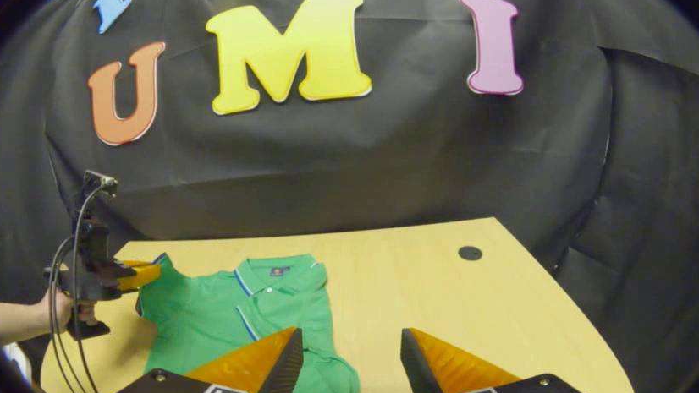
what is distance of point x=514, y=285 to the camera
I need it in cm. Answer: approximately 41 centimeters
How far back from the lens is point x=178, y=235 (cm)? Answer: approximately 65 centimeters
I want to know how far point x=367, y=236 is from the camera. I need it in cm. Answer: approximately 63 centimeters
